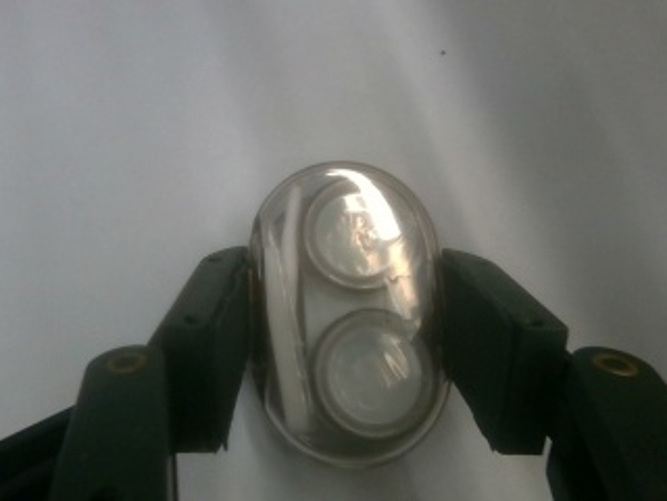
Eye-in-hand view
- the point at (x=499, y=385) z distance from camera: 0.070 m
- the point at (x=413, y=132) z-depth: 0.125 m
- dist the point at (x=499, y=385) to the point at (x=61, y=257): 0.100 m
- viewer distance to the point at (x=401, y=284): 0.084 m
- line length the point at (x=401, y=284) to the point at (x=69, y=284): 0.079 m
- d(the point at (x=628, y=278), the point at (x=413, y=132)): 0.067 m
